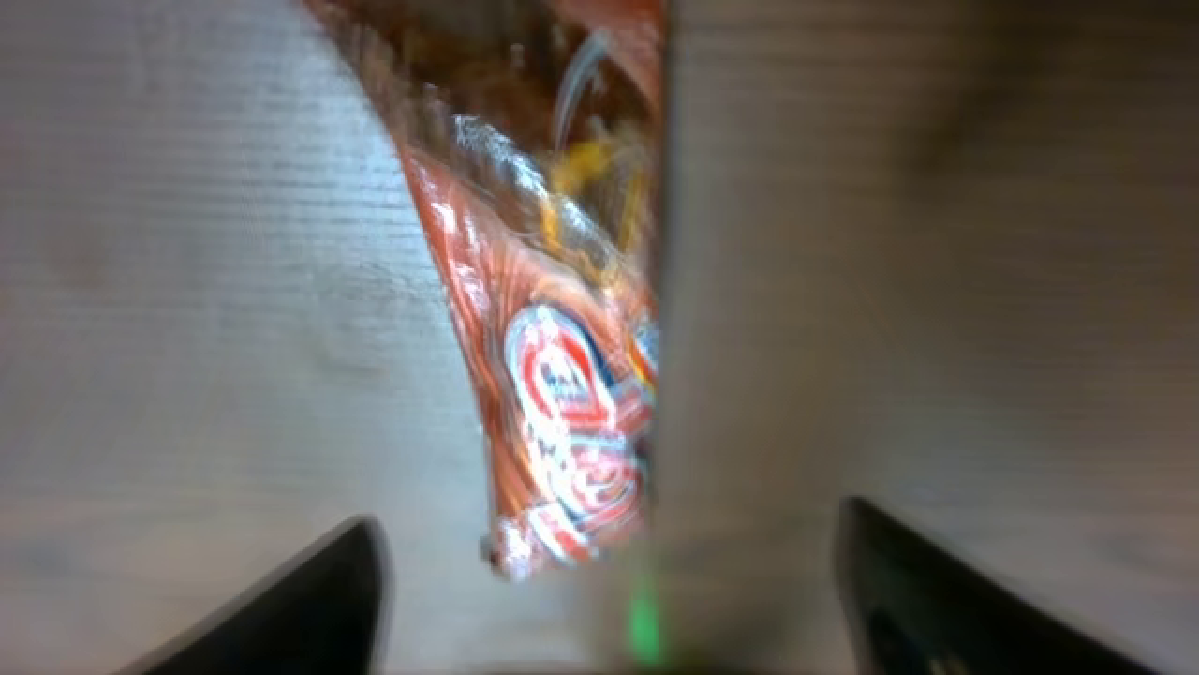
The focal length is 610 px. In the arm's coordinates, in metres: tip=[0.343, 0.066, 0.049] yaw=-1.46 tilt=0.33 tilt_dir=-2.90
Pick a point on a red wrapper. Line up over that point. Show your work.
Red wrapper: at (514, 83)
Going straight down, the gripper lands at: (586, 383)
Offset right in the image ≈ -0.011 m
Offset up in the image ≈ 0.053 m
Image right, in the arm's axes = (cos(yaw), sin(yaw)) = (cos(-1.46), sin(-1.46)) = (0.111, -0.994)
Image up, in the arm's axes = (-sin(yaw), cos(yaw)) = (0.994, 0.111)
Move = offset right * image right + offset up * image up = -0.011 * (0.111, -0.994) + 0.053 * (0.994, 0.111) = (0.051, 0.017) m
Target = tip + move = (0.343, 0.066) + (0.051, 0.017) = (0.394, 0.083) m
Length of the move = sqrt(0.051^2 + 0.017^2) = 0.054 m
Already lined up (within 0.02 m)? 0.054 >= 0.02, so no
